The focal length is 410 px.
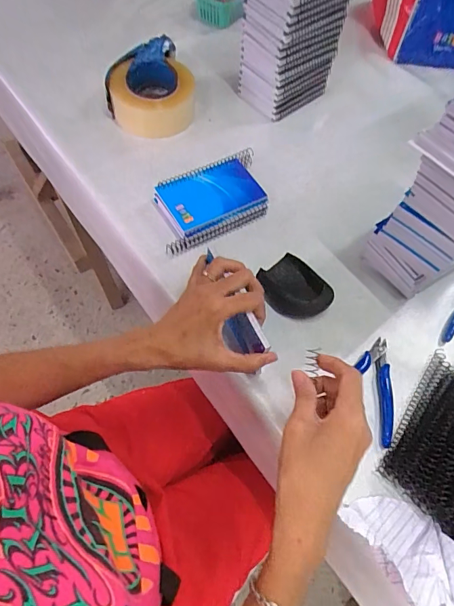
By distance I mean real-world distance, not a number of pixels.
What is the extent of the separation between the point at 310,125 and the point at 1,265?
3.560 ft

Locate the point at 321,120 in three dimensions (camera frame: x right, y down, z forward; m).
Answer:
(0.148, -0.285, 0.641)

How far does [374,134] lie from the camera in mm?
649

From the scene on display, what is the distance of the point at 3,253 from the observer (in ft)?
4.274

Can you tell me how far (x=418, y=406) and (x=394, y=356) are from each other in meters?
0.061

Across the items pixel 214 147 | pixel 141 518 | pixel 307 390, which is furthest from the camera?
pixel 214 147

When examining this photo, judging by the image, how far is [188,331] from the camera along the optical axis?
0.395 metres

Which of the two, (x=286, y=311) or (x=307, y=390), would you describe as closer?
(x=307, y=390)

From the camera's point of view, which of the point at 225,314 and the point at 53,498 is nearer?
the point at 53,498

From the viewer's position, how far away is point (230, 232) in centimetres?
53.9

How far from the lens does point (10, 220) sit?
4.410 ft

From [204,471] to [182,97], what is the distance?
547 millimetres

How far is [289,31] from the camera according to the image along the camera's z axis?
1.734 feet

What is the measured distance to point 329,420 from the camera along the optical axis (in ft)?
1.047

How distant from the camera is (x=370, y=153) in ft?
2.036

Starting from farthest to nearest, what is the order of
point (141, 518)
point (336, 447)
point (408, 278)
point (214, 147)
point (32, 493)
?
point (214, 147)
point (408, 278)
point (141, 518)
point (336, 447)
point (32, 493)

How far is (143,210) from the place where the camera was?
536mm

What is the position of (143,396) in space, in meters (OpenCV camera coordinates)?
(-0.130, 0.146, 0.628)

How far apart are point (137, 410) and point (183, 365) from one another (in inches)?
9.71

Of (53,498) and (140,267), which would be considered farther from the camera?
(140,267)

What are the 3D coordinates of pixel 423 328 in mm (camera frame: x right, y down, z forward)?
(239, 31, 496)

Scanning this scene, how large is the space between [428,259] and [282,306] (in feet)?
0.556

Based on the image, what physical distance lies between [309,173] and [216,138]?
5.70 inches
